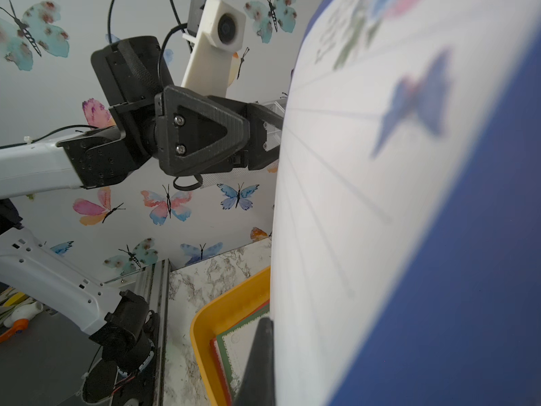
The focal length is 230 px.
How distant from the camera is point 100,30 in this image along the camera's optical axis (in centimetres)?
49.4

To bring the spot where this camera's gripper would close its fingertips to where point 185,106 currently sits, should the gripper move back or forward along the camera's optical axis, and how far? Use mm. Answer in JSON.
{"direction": "forward", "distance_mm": 65}

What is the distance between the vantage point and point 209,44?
19.4cm

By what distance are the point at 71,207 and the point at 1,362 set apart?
34.9cm

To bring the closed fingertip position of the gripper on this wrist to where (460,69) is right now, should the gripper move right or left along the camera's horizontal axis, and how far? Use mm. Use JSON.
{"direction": "right", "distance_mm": 32}

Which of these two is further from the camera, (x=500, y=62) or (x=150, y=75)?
(x=150, y=75)

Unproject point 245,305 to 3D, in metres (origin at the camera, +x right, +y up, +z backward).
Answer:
(-0.059, -0.225, -0.538)

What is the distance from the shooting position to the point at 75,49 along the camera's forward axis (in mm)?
489

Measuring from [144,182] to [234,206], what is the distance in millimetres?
278

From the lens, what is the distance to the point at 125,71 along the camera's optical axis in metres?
0.228

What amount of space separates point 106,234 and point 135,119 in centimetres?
54.7

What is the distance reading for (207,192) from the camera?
726 millimetres

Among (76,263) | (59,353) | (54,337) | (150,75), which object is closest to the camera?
(150,75)

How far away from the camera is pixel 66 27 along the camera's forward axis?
18.60 inches

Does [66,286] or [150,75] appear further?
[66,286]

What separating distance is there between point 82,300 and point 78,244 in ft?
1.181

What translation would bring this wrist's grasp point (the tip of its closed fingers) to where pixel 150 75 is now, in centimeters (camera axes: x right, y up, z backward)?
(-12.1, 17.1, -13.2)

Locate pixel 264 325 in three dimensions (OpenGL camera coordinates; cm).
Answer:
(-0.2, -4.2, -8.4)

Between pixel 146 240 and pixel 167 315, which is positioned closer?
pixel 167 315

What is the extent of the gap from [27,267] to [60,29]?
462mm

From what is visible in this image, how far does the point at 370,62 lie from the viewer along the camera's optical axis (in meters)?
0.052

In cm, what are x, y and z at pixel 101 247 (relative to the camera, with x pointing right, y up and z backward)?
(-49.5, -12.2, -65.8)

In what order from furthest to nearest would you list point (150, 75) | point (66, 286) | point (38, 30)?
point (38, 30) > point (66, 286) > point (150, 75)

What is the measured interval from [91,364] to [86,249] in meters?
0.293

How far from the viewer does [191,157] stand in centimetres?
16.3

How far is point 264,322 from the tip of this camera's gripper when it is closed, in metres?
0.013

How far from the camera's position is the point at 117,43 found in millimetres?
219
